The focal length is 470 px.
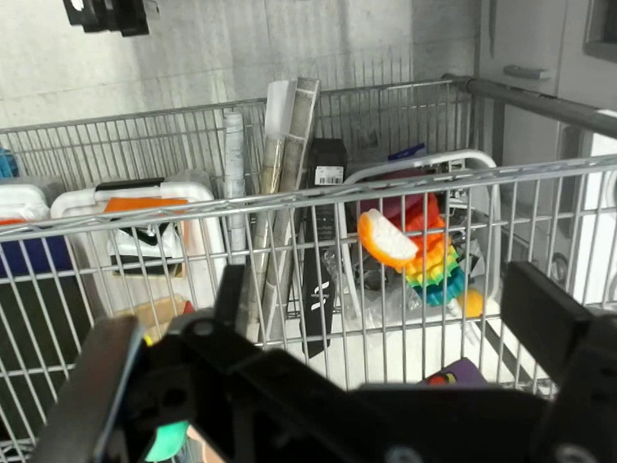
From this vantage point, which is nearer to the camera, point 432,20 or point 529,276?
point 529,276

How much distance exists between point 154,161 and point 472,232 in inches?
28.08

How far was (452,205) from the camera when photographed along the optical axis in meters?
0.952

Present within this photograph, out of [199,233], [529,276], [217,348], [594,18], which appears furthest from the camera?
[199,233]

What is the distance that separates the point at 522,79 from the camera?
84.2 cm

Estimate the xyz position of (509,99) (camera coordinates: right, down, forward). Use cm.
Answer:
(34.3, -22.6, 82.0)

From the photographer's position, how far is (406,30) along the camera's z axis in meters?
1.022

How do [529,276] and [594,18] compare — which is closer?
[529,276]

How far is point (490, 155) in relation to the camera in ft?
3.190

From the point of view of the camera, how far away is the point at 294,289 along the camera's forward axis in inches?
41.95

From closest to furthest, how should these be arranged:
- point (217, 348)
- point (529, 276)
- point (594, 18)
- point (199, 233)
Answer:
point (217, 348)
point (529, 276)
point (594, 18)
point (199, 233)

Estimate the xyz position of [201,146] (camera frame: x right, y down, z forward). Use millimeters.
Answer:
(-238, -187, 1038)

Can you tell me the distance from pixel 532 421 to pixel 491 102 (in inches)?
37.72

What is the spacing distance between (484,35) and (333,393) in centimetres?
103.6

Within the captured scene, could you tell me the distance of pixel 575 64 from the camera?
700 millimetres

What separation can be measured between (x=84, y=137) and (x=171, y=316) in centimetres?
46.3

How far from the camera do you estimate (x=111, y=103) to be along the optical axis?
104.1 cm

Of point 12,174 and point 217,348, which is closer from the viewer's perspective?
point 217,348

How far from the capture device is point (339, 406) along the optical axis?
8.0 cm

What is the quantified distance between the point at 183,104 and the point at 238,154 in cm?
21.7

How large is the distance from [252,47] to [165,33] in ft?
0.608

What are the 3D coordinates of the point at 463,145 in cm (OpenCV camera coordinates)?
(33.9, -18.8, 104.4)

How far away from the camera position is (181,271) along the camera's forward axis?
86.2 cm
